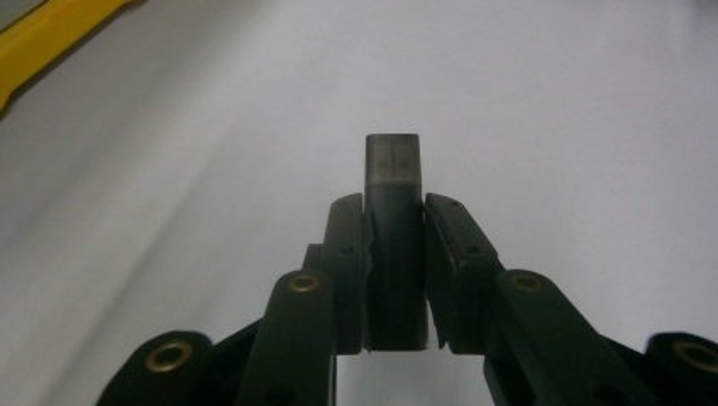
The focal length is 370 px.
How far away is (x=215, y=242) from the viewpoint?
157 millimetres

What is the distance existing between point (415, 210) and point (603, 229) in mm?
133

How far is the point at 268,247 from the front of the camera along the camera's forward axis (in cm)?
15.8

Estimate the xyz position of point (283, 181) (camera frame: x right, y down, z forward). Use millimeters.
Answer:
(-36, -10, 173)

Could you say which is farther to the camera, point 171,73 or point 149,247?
point 171,73

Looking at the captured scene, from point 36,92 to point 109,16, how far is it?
0.062m

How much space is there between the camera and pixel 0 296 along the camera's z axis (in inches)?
5.50

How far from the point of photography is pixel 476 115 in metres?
0.203

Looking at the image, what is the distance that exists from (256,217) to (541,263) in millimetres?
130

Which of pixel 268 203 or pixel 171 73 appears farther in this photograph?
pixel 171 73

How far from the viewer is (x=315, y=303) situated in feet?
0.208

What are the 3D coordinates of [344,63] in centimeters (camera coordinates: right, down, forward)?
(-0.8, -8.1, 21.2)

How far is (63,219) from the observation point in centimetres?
15.6

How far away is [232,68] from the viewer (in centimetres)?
20.3

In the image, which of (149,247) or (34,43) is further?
(34,43)

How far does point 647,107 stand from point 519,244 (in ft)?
0.439

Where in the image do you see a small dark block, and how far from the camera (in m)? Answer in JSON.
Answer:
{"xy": [392, 229], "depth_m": 0.094}

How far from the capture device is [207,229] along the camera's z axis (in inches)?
6.28
